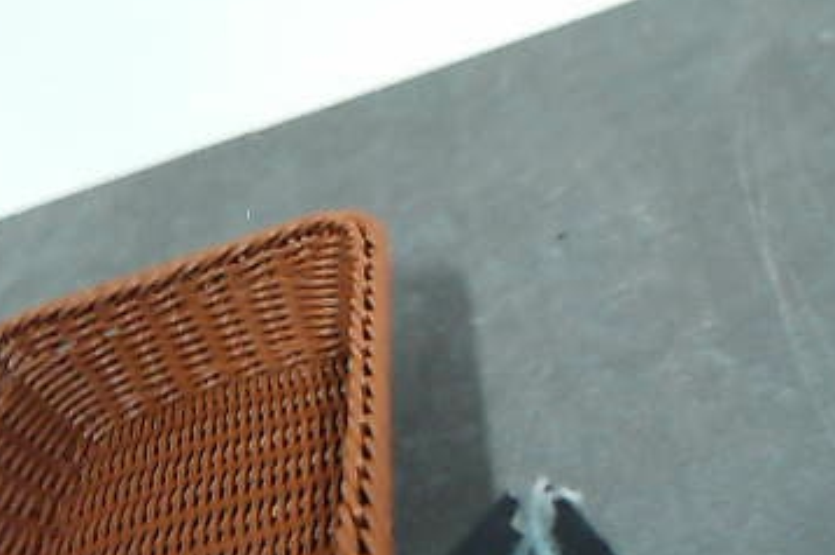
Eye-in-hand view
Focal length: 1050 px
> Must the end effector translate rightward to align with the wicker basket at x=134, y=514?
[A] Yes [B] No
[B] No
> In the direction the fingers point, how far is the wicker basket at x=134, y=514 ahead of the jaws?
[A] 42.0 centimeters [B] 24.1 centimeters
[B] 24.1 centimeters
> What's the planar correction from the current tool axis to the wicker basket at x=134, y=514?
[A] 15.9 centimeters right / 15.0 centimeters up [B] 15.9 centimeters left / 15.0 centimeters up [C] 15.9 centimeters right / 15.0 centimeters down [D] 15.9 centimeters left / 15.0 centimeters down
[D] 15.9 centimeters left / 15.0 centimeters down
